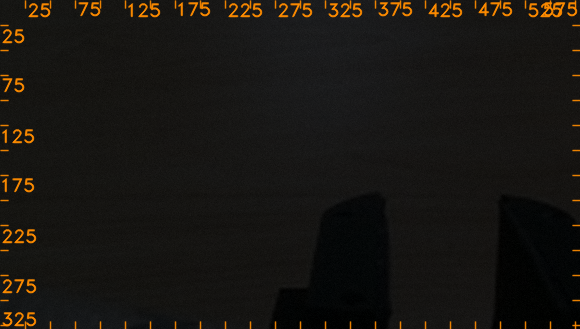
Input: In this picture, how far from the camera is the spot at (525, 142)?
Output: 8.8 inches
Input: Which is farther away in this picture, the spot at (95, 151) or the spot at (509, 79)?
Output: the spot at (509, 79)
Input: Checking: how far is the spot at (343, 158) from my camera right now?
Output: 8.4 inches
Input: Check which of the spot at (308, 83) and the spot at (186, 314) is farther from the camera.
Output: the spot at (308, 83)
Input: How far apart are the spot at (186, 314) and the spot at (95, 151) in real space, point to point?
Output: 2.5 inches
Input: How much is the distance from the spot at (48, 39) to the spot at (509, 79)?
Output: 6.3 inches
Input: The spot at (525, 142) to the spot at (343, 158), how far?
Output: 2.5 inches
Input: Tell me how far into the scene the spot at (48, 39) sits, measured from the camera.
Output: 9.6 inches
